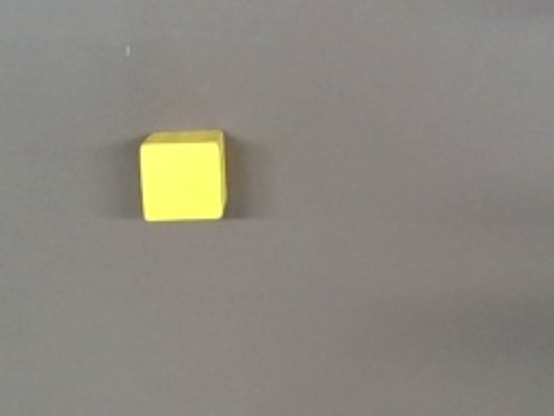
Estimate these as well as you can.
Operator: how wide the yellow block is?
Robot: 5.1 centimetres
Operator: Range to the yellow block?
Robot: 51.5 centimetres
